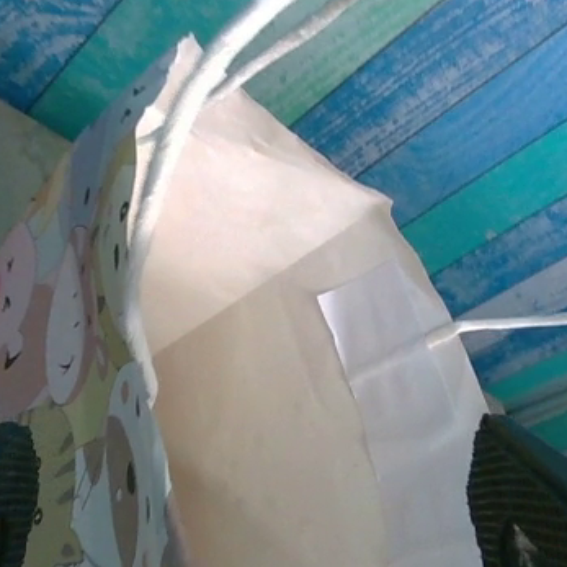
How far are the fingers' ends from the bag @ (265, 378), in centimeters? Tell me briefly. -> Around 21.2 cm, I'd say.
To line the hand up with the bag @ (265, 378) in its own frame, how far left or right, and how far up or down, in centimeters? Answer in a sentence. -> The gripper should go 0.6 cm to the right and 12.8 cm down.
